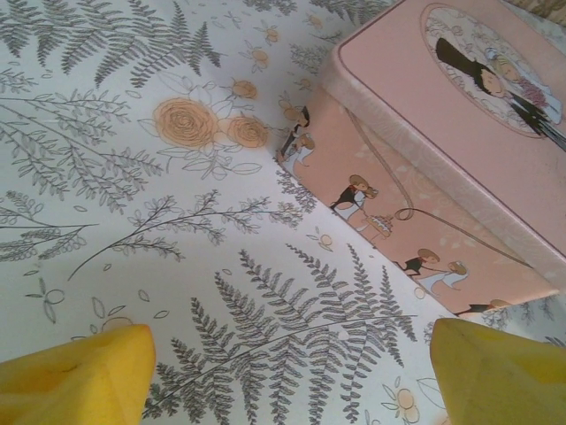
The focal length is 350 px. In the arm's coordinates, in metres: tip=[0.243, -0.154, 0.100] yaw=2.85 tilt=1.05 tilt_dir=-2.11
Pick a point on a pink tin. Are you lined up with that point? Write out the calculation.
Pink tin: at (429, 137)
Spot straight below the gripper: (220, 374)
Gap right in the picture: about 0.072 m
Gap up in the picture: about 0.096 m
Picture right, in the arm's axes = (cos(yaw), sin(yaw)) = (cos(2.85), sin(2.85)) = (-0.958, 0.287)
Picture up, in the arm's axes = (-sin(yaw), cos(yaw)) = (-0.287, -0.958)
Move = gap right * picture right + gap up * picture up = 0.072 * (-0.958, 0.287) + 0.096 * (-0.287, -0.958) = (-0.097, -0.071) m
Target = tip + move = (0.243, -0.154) + (-0.097, -0.071) = (0.146, -0.225) m
Distance to move = sqrt((-0.097)^2 + (-0.071)^2) = 0.120 m
Lined up (within 0.02 m)? 0.120 >= 0.02, so no
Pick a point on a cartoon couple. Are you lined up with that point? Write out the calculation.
Cartoon couple: at (539, 111)
Spot straight below the gripper: (220, 374)
Gap right in the picture: about 0.180 m
Gap up in the picture: about 0.155 m
Picture right, in the arm's axes = (cos(yaw), sin(yaw)) = (cos(2.85), sin(2.85)) = (-0.958, 0.287)
Picture up, in the arm's axes = (-sin(yaw), cos(yaw)) = (-0.287, -0.958)
Move = gap right * picture right + gap up * picture up = 0.180 * (-0.958, 0.287) + 0.155 * (-0.287, -0.958) = (-0.217, -0.097) m
Target = tip + move = (0.243, -0.154) + (-0.217, -0.097) = (0.026, -0.251) m
Distance to move = sqrt((-0.217)^2 + (-0.097)^2) = 0.238 m
Lined up (within 0.02 m)? 0.238 >= 0.02, so no
